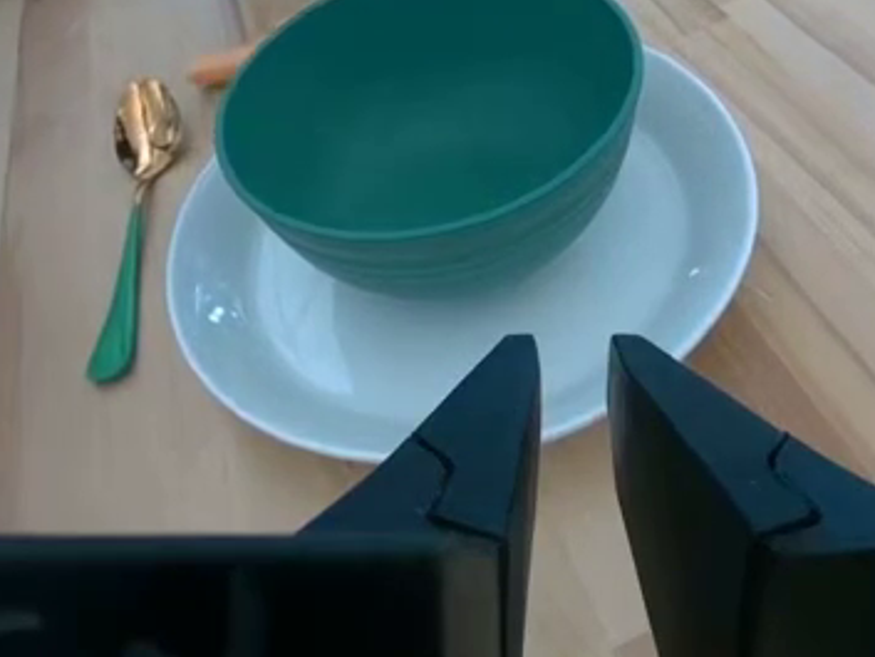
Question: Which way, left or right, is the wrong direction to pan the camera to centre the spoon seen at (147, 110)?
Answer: right

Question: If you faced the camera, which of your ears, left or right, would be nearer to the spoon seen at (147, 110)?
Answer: right

